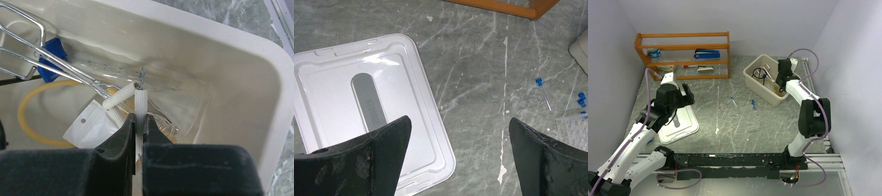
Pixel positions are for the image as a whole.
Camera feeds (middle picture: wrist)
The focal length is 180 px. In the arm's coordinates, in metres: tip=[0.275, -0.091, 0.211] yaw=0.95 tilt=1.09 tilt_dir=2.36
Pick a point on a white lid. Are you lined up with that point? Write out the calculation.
White lid: at (335, 73)
Going straight down, the gripper lands at: (433, 126)
Gap right in the picture ≈ -0.171 m
Gap up in the picture ≈ 0.084 m
Picture right, in the arm's axes = (cos(yaw), sin(yaw)) = (cos(0.95), sin(0.95)) = (0.582, 0.813)
Picture up, in the arm's axes = (-sin(yaw), cos(yaw)) = (-0.813, 0.582)
Move = gap right × picture right + gap up × picture up = -0.171 × (0.582, 0.813) + 0.084 × (-0.813, 0.582) = (-0.168, -0.090) m
Goal = tip + move = (0.275, -0.091) + (-0.168, -0.090) = (0.107, -0.181) m
Length of the move = √((-0.168)² + (-0.090)²) = 0.191 m
Lined up (within 0.02 m)? 0.191 ≥ 0.02, so no
